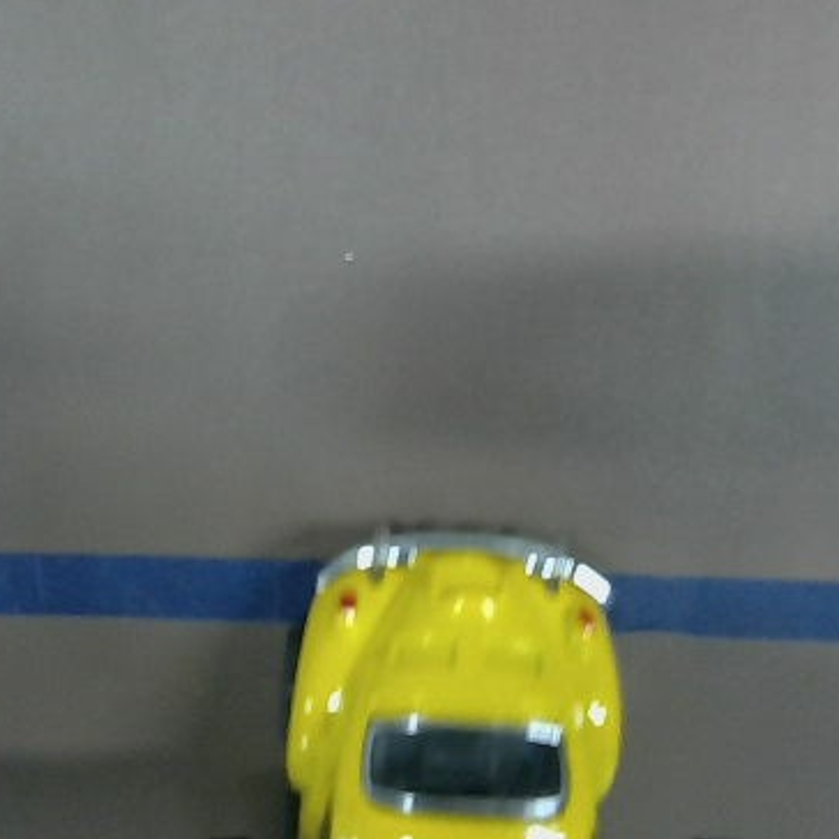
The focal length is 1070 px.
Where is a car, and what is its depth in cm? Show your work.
Position in the image: (455, 704)
Edges: (292, 791), (598, 809)
Size in the image = sqrt((598 - 292)^2 + (809 - 791)^2) = 307 px
True size ≈ 4.2 cm
Distance from the camera = focal length * true size / size in the image = 1070 * 4.2 / 307 = 14.6 cm
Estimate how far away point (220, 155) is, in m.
0.145
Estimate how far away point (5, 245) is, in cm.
14.8
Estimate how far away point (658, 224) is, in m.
0.149
